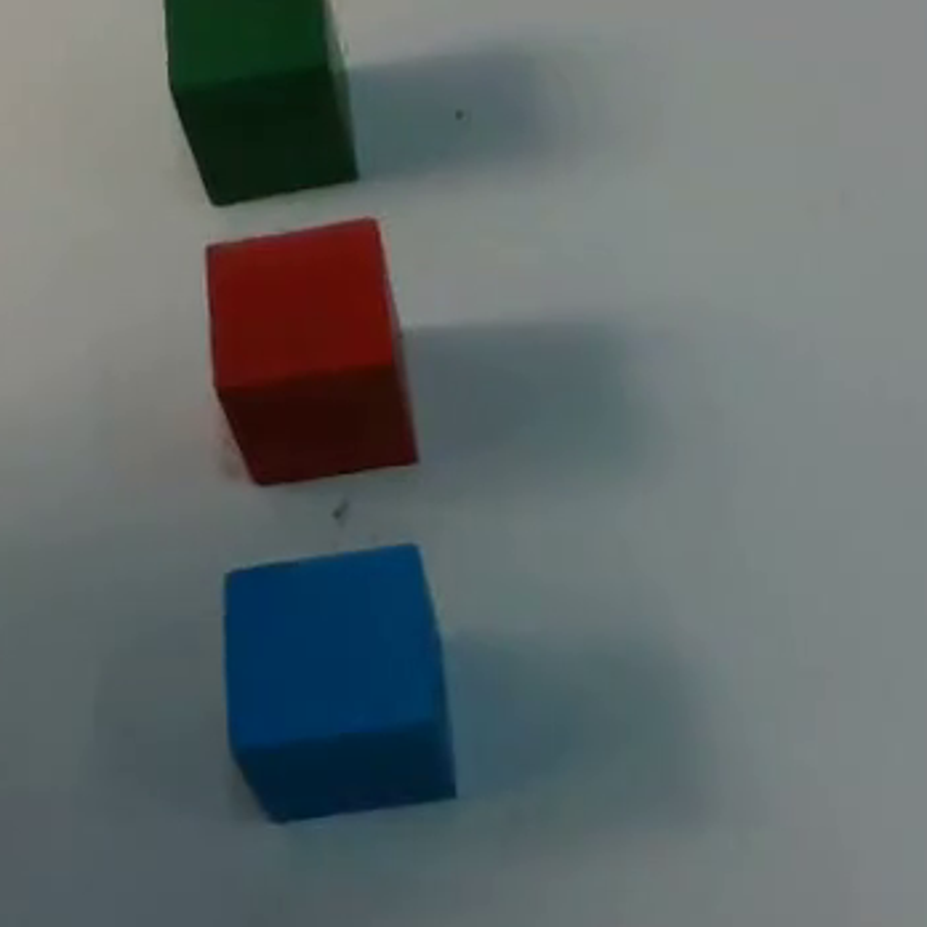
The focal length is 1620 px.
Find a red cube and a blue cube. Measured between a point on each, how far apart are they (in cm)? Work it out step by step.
Red cube: pixel (307, 355), depth ≈ 41.9 cm
Blue cube: pixel (336, 675), depth ≈ 37.5 cm
Difference in the image plane ≈ 8.3 cm
Depth difference = 41.9 - 37.5 = 4.4 cm
Total distance = √(difference in the image plane² + depth difference²) = √(8.3² + 4.4²) = 9.4 cm
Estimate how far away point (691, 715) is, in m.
0.41
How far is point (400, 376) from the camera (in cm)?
43.0
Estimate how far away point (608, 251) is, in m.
0.48
